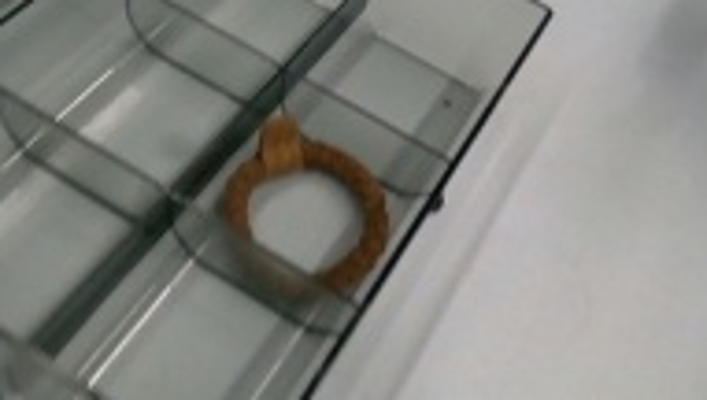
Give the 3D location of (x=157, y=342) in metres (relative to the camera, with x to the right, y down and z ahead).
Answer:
(-0.052, 0.038, 0.209)

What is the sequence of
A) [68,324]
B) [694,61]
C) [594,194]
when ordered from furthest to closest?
1. [694,61]
2. [594,194]
3. [68,324]

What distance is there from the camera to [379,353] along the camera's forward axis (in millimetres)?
224

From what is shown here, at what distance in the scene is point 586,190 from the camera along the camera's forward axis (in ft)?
0.908

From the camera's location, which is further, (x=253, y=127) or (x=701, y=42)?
(x=701, y=42)

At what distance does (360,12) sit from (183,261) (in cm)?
11.7

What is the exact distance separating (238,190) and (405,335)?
0.212 ft

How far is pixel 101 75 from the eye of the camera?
25.6cm

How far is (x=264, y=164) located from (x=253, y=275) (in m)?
0.042

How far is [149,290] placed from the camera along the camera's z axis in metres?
0.217

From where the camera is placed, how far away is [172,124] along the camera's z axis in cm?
25.2

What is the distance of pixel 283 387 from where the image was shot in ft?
0.692

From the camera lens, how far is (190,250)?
8.76 inches

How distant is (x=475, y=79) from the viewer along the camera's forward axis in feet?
0.951

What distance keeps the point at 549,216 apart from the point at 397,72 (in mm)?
74

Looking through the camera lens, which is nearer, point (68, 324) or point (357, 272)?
point (68, 324)

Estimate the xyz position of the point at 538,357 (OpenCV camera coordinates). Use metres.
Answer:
(0.053, 0.046, 0.235)

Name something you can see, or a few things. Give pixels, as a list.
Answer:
- box (394, 253)
- ring (309, 209)
